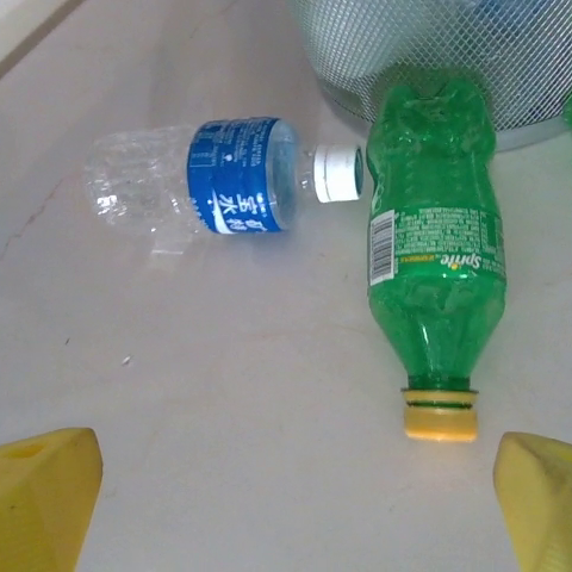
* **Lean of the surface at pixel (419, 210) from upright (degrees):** 83 degrees
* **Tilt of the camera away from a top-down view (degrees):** 32 degrees
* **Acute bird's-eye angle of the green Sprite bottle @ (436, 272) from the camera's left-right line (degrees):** 83 degrees
